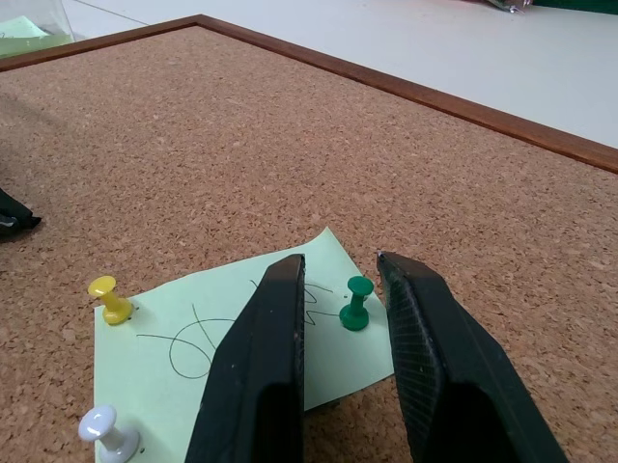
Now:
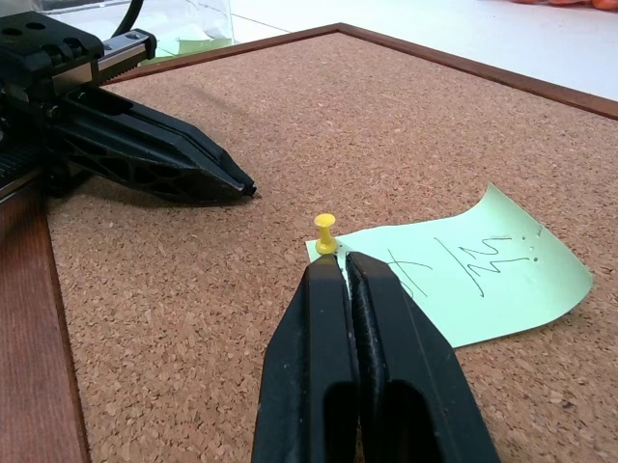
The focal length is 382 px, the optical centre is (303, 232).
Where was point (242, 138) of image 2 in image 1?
[49, 167]
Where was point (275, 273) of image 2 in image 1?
[44, 361]
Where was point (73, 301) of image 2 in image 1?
out of view
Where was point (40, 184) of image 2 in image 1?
out of view
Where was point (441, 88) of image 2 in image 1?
[294, 89]
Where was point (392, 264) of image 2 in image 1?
[193, 326]
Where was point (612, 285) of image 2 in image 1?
hidden
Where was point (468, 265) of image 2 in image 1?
hidden
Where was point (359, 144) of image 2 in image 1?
[189, 165]
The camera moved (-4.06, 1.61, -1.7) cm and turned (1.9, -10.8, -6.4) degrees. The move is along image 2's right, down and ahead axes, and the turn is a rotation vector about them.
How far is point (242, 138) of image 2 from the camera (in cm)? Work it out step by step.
In image 1: (49, 167)
Lens distortion: small
Without the rotation = (49, 167) rotated by (-1.9, 10.8, 6.4) degrees = (150, 164)
Shift in x = 150 - 242 = -92 px
Pixels from centre = 150 - 303 = -153 px
Depth = (focal length * move right - pixels from centre * move ahead) / shift = (382 * (-4.06) - (-153) * (-1.7)) / (-92) = (-1550.92 - 260.1) / (-92) = -1811.02 / (-92) = 19.7 cm
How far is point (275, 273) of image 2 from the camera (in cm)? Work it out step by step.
In image 1: (44, 361)
Lens distortion: small
Without the rotation = (44, 361) rotated by (-1.9, 10.8, 6.4) degrees = (124, 338)
Shift in x = 124 - 275 = -151 px
Pixels from centre = 124 - 303 = -179 px
Depth = (focal length * move right - pixels from centre * move ahead) / shift = (382 * (-4.06) - (-179) * (-1.7)) / (-151) = (-1550.92 - 304.3) / (-151) = -1855.22 / (-151) = 12.3 cm
